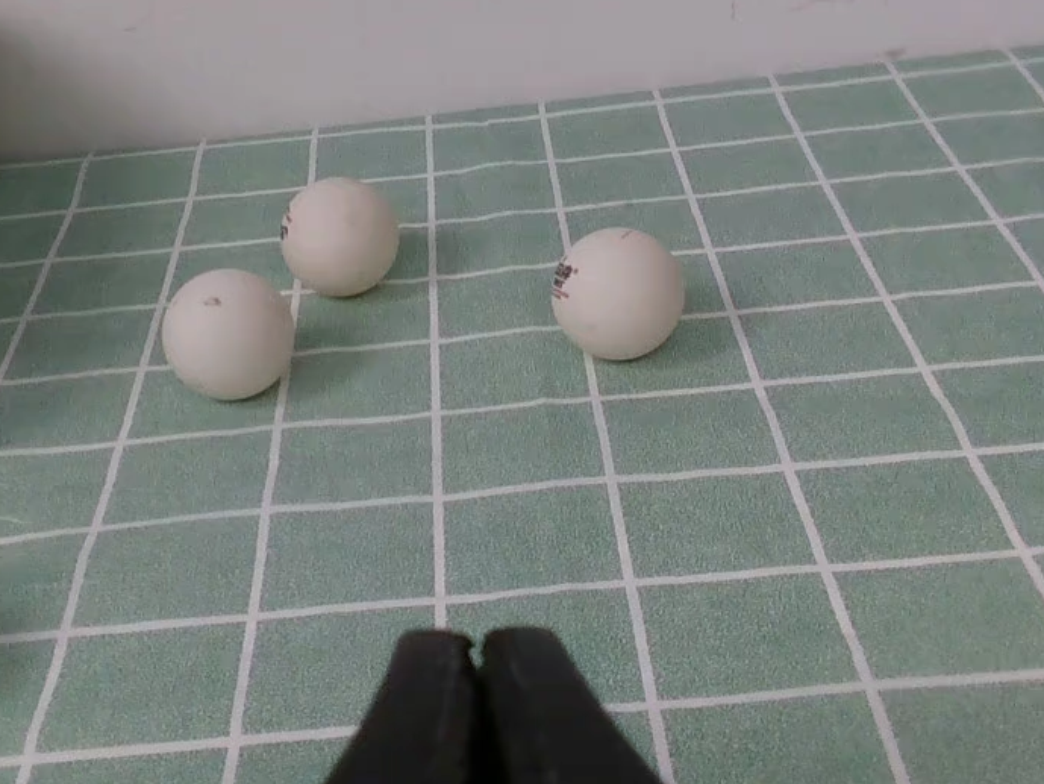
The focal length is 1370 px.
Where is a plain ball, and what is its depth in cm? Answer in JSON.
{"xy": [231, 323], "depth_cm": 40.8}
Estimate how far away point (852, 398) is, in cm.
39.5
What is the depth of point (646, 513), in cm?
36.5
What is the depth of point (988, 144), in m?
0.507
